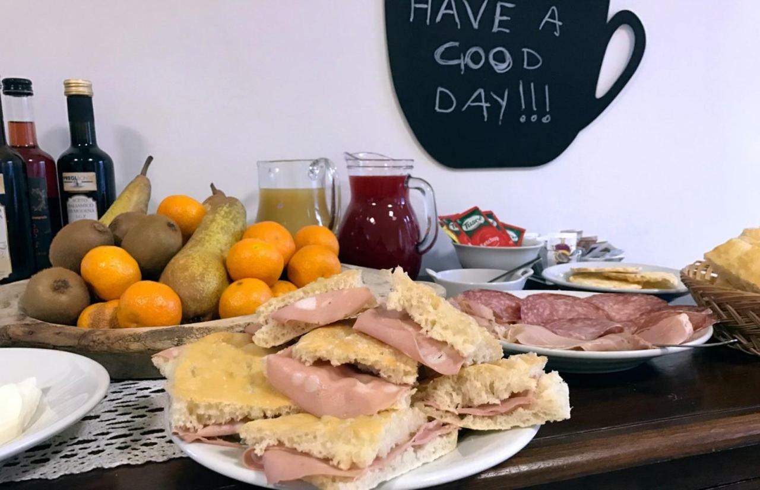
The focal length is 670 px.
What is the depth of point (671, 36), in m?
1.320
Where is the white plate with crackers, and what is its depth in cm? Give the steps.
Location: (616, 277)
Endpoints: (542, 273), (684, 286)
Span in the image = √((684 - 542)² + (286 - 273)²) = 143 px
Actual span ≈ 19.8 cm
Depth = focal length · actual span / span in the image = 670 · 19.8 / 143 = 92.8 cm
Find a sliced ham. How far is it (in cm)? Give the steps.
Location: (314, 465)
Endpoints: (247, 466), (455, 428)
Span in the image = √((455 - 247)² + (466 - 428)²) = 211 px
Actual span ≈ 13.3 cm
Depth = focal length · actual span / span in the image = 670 · 13.3 / 211 = 42.2 cm
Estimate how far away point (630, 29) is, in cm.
126.9
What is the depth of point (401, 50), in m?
1.101
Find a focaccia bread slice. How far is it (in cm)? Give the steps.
Location: (335, 435)
Endpoints: (241, 436), (426, 420)
Span in the image = √((426 - 241)² + (436 - 420)²) = 186 px
Actual span ≈ 12.1 cm
Depth = focal length · actual span / span in the image = 670 · 12.1 / 186 = 43.6 cm
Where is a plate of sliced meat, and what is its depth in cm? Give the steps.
Location: (588, 326)
Endpoints: (451, 301), (711, 335)
Span in the image = √((711 - 451)² + (335 - 301)²) = 262 px
Actual span ≈ 25.5 cm
Depth = focal length · actual span / span in the image = 670 · 25.5 / 262 = 65.2 cm
